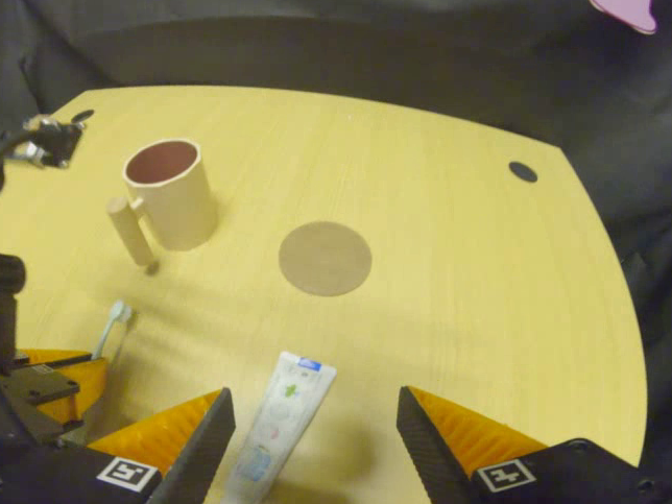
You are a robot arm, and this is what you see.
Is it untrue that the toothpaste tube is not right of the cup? Yes.
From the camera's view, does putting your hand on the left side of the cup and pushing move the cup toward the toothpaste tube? Yes.
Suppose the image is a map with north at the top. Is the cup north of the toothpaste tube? Yes.
